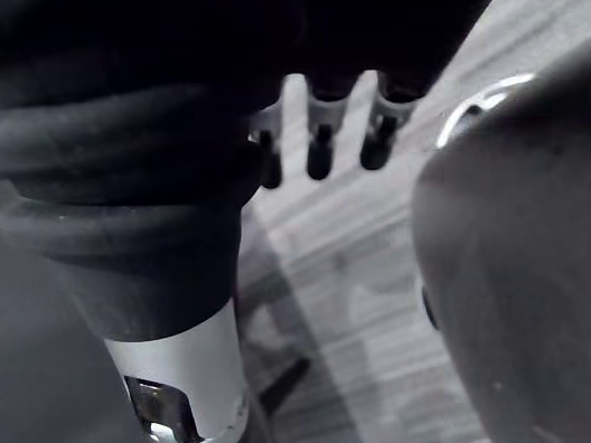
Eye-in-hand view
<question>Pick the nearer of the point at (175,305) and the point at (273,228).</question>
<answer>the point at (175,305)</answer>
<question>The point at (583,288) closer than 20 cm to the lens? (yes/no)</question>
<answer>yes</answer>
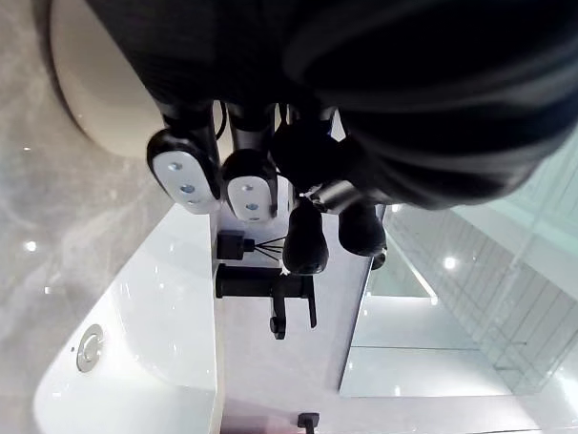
<question>Pick the nearer of the point at (95,103) and the point at (272,14).</question>
<answer>the point at (272,14)</answer>
<question>The point at (36,157) closer than 4 cm to the lens? (yes/no)</question>
<answer>no</answer>
